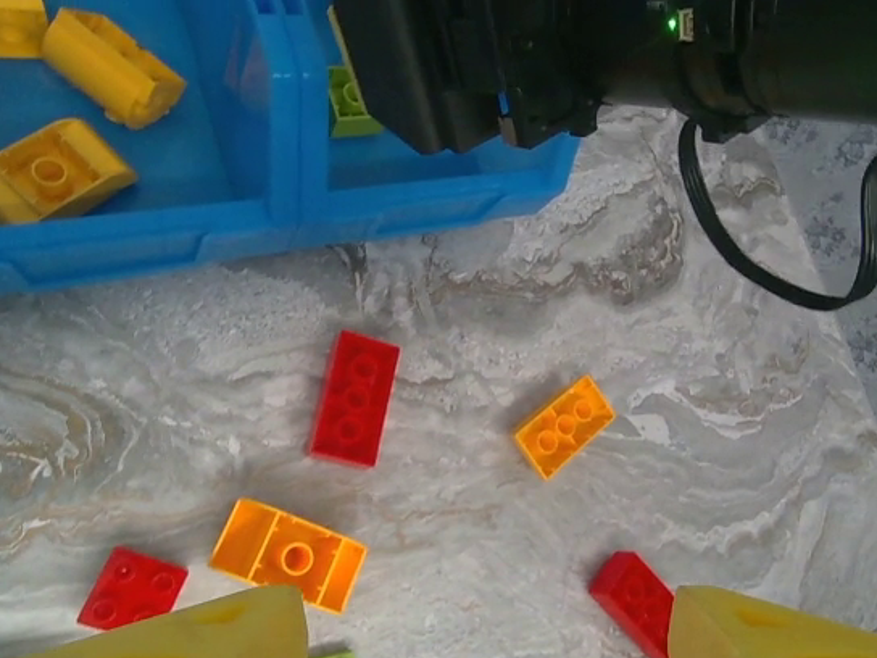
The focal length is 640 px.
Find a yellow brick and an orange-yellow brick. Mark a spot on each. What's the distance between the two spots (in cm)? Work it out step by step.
Yellow brick: pixel (89, 47), depth ≈ 27.9 cm
Orange-yellow brick: pixel (573, 421), depth ≈ 36.6 cm
Offset in the image plane ≈ 28.5 cm
Depth offset = 36.6 − 27.9 = 8.7 cm
Total distance = √(offset in the image plane² + depth offset²) = √(28.5² + 8.7²) = 29.8 cm
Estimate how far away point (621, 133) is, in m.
0.46
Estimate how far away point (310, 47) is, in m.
0.24
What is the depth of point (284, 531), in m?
0.27
